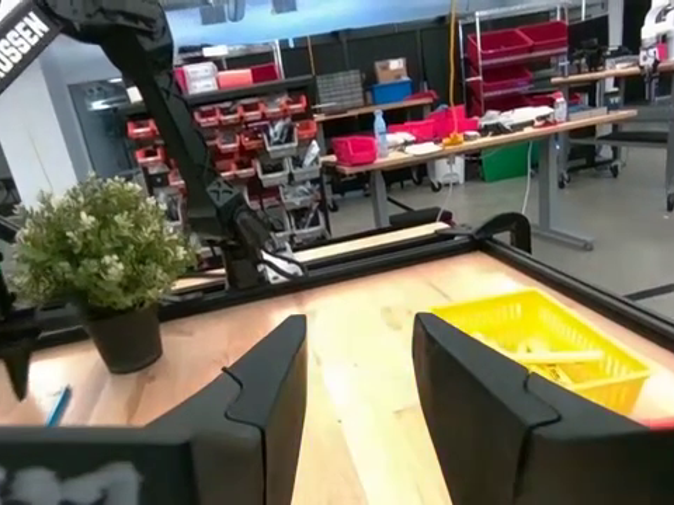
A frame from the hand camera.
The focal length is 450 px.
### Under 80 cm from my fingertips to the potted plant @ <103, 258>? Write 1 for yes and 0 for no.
1

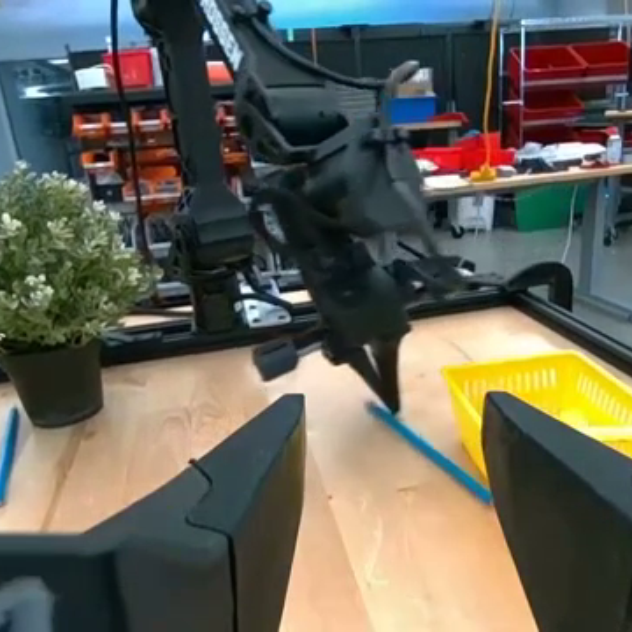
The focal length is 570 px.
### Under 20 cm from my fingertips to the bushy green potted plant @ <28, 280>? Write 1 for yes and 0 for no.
0

